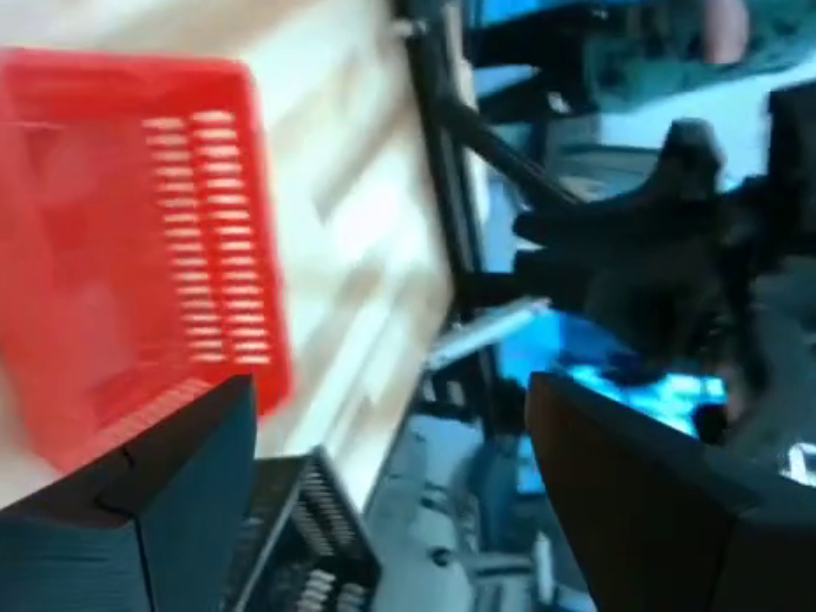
Measured from the fingertips, the red basket @ (101, 155) is 19.1 cm away.
The end-effector-frame vertical offset from the gripper line to the black basket @ (305, 560) comes out to 25.4 cm down.
The left-right offset of the black basket @ (305, 560) with respect to the end effector is 3.5 cm to the left.
The approach depth from the fingertips to the black basket @ (305, 560) is about 21.9 cm.
